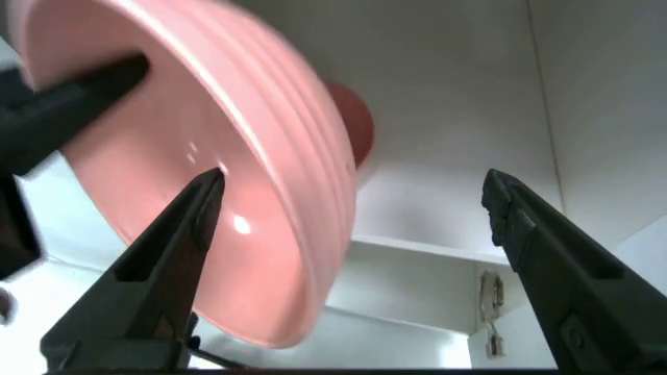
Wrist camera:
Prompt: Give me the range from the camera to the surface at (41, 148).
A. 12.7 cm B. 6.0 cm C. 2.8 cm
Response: A

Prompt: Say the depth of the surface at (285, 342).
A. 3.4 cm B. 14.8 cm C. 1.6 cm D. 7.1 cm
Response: B

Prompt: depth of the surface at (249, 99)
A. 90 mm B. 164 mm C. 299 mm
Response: A

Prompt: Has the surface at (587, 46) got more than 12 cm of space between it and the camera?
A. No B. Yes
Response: B

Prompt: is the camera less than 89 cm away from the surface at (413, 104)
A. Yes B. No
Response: A

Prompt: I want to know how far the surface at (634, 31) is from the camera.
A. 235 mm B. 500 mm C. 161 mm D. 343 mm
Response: A

